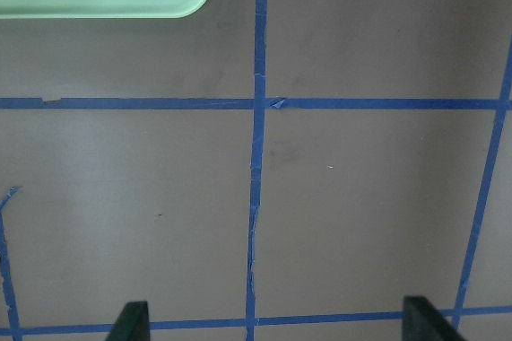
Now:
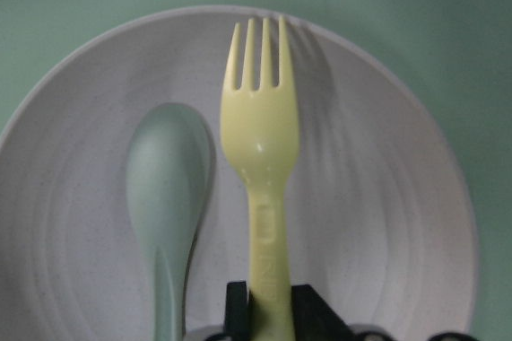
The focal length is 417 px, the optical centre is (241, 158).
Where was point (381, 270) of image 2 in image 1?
out of view
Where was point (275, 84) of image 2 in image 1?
out of view
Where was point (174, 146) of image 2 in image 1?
out of view
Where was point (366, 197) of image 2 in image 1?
out of view
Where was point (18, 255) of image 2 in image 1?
out of view
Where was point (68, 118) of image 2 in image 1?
out of view
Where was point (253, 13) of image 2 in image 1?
out of view
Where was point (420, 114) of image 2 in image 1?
out of view
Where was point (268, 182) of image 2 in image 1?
out of view
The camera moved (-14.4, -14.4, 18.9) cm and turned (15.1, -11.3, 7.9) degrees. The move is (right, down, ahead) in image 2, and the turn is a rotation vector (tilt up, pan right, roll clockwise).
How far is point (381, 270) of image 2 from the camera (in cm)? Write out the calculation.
Same point in image 1: out of view, so can't triangulate
Estimated depth ≈ 17.9 cm
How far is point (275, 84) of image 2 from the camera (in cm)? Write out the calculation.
Same point in image 1: out of view, so can't triangulate
Estimated depth ≈ 16.1 cm
